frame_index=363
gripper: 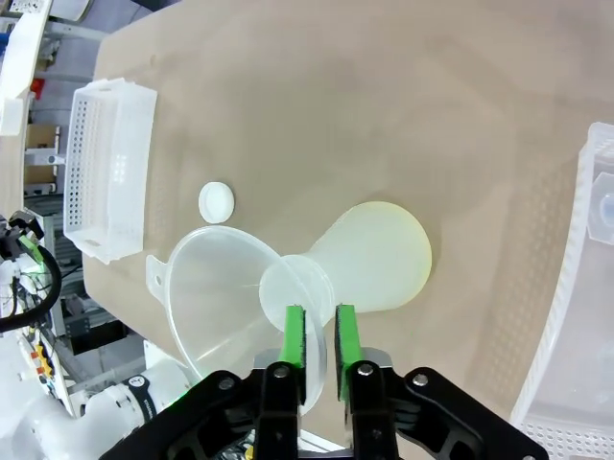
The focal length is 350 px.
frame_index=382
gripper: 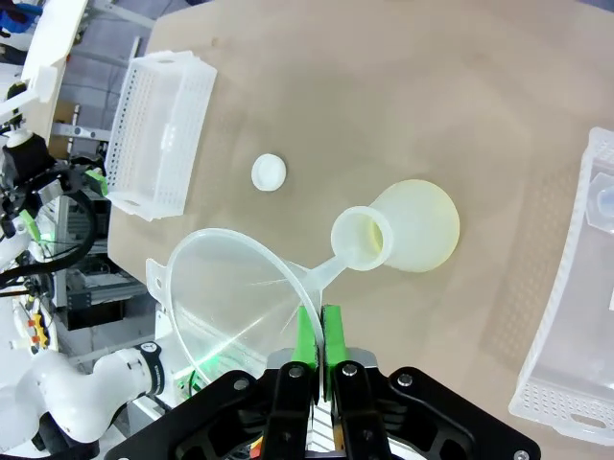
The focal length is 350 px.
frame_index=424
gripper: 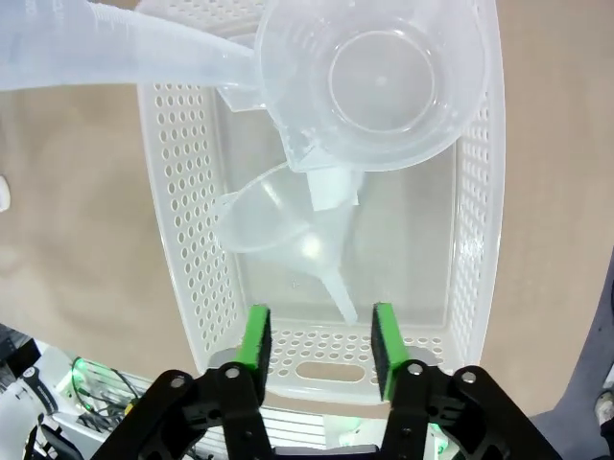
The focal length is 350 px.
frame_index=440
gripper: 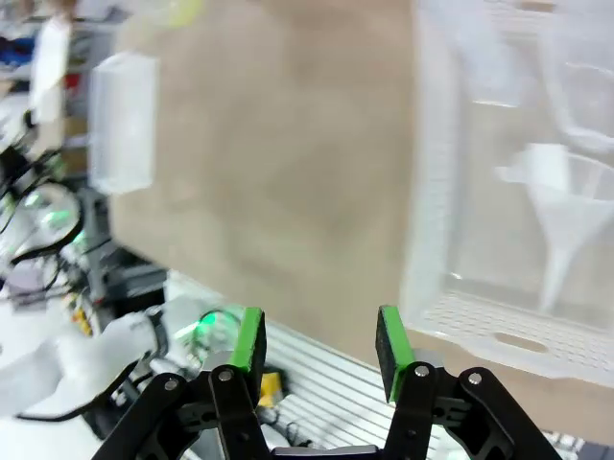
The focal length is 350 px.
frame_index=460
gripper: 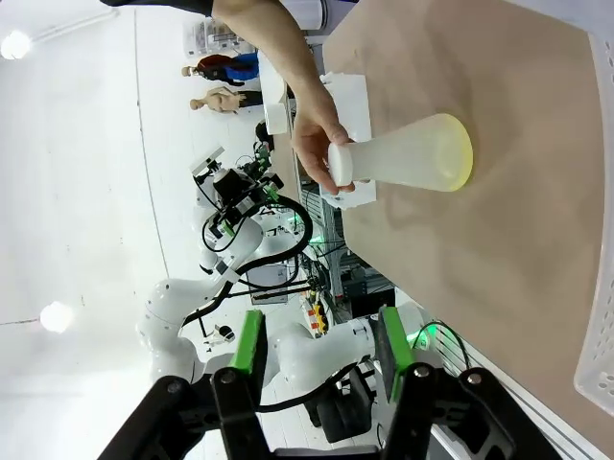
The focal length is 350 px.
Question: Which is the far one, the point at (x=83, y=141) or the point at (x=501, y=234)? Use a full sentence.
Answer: Of the point at (x=83, y=141) and the point at (x=501, y=234), the one with the larger depth is the point at (x=83, y=141).

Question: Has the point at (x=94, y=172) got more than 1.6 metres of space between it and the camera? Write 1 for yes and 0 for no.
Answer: 1

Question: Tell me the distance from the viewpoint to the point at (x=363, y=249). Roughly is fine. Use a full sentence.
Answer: The distance from the camera to the point at (x=363, y=249) comes out to 0.87 metres.

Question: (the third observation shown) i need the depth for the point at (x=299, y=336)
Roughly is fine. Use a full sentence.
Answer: In camera coordinates, the point at (x=299, y=336) has a depth of 0.30 metres.

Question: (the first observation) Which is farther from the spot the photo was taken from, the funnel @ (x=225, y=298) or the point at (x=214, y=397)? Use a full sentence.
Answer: Between the funnel @ (x=225, y=298) and the point at (x=214, y=397), the one lying at greater depth is the funnel @ (x=225, y=298).

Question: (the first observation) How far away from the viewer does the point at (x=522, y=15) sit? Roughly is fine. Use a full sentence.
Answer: Relative to the camera, the point at (x=522, y=15) sits at a depth of 0.24 metres.

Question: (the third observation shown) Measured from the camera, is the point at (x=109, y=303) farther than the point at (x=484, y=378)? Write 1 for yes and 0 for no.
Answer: 1

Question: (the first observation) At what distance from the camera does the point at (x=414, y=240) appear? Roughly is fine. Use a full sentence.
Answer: Seen from the camera, the point at (x=414, y=240) lies at a depth of 0.30 metres.

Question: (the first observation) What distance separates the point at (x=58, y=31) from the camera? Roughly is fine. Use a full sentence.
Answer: The distance between the lens and the point at (x=58, y=31) is 1.00 metres.

